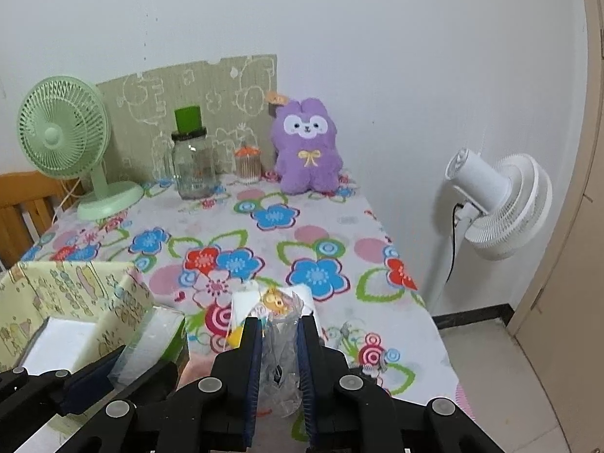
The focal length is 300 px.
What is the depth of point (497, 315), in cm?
111.6
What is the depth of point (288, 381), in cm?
12.0
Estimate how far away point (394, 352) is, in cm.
27.9
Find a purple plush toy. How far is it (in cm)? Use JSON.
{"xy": [303, 131], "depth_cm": 56.5}
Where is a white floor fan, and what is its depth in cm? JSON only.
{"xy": [508, 197], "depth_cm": 53.1}
